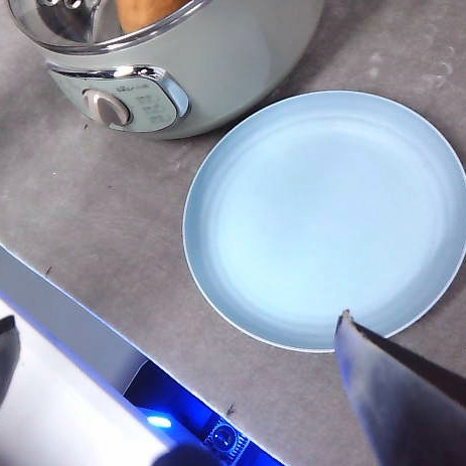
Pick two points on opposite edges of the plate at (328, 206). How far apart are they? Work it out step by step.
Real size ~ 17.1 cm
Edges: (295, 96), (350, 310)
Size in the image = sqrt((350 - 295)**2 + (310 - 96)**2) = 221 px
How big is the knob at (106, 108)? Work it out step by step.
Real size ~ 3.9 cm
Edges: (84, 97), (130, 120)
Size in the image = sqrt((130 - 84)**2 + (120 - 97)**2) = 51 px
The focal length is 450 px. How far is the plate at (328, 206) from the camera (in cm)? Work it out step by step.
Distance = focal length * real size / size in the image = 450 * 17.1 / 221 = 34.8 cm
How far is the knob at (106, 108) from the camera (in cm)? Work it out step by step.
Distance = focal length * real size / size in the image = 450 * 3.9 / 51 = 34.4 cm
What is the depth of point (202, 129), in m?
0.39
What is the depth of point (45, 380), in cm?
40.4
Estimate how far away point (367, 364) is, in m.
0.11
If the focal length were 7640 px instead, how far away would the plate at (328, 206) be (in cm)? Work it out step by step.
Distance = focal length * real size / size in the image = 7640 * 17.1 / 221 = 591.1 cm
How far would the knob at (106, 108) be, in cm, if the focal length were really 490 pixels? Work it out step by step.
Distance = focal length * real size / size in the image = 490 * 3.9 / 51 = 37.5 cm
